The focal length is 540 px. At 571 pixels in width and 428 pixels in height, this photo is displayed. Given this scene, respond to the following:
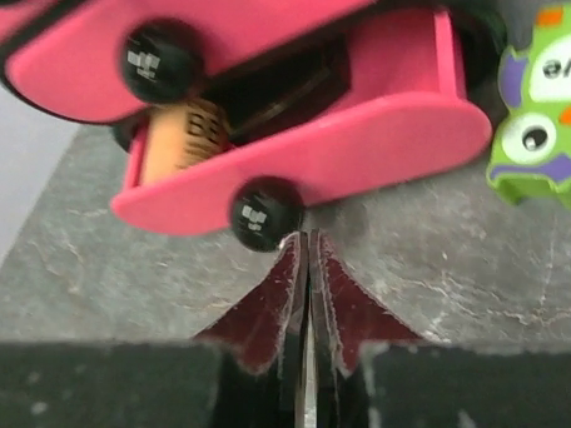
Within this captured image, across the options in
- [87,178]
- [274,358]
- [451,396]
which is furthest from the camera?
[87,178]

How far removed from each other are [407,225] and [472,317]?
1.76 inches

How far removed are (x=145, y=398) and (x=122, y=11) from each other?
176 millimetres

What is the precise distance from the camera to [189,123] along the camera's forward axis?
251 millimetres

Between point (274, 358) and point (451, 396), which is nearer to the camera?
point (451, 396)

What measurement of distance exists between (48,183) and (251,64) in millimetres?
301

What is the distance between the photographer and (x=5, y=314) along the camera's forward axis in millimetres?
409

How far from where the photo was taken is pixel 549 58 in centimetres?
17.5

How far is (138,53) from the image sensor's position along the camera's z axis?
0.180 meters

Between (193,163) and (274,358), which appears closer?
(274,358)

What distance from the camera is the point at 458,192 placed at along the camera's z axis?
7.96 inches

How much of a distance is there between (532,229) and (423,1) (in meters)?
0.084

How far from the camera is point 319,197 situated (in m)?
0.224

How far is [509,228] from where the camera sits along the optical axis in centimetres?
18.4

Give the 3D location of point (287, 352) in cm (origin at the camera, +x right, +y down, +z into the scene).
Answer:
(0.0, 1.8, 7.4)

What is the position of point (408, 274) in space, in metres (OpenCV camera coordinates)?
(0.047, 0.023, 0.204)

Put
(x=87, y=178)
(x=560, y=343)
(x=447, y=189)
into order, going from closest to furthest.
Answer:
1. (x=560, y=343)
2. (x=447, y=189)
3. (x=87, y=178)

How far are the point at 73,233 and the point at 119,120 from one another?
160 mm

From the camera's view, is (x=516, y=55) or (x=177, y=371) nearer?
(x=177, y=371)

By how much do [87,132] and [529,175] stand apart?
1.177 ft

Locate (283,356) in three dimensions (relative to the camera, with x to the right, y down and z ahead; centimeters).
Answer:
(0.0, 1.8, 7.1)

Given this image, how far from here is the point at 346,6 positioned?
170mm

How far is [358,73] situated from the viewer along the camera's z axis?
233mm
